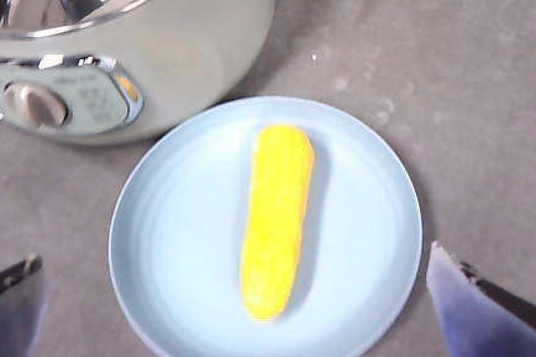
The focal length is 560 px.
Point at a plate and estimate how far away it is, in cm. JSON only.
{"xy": [172, 240], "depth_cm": 38.2}
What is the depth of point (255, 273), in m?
0.33
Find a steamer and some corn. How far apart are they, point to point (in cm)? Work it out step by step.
Steamer: at (184, 42), depth ≈ 35.4 cm
Corn: at (277, 220), depth ≈ 33.8 cm
Gap across the image ≈ 12.6 cm
Depth gap = 35.4 − 33.8 = 1.6 cm
Total distance = √(gap across the image² + depth gap²) = √(12.6² + 1.6²) = 12.7 cm
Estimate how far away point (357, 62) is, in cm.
43.9
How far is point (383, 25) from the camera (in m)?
0.45
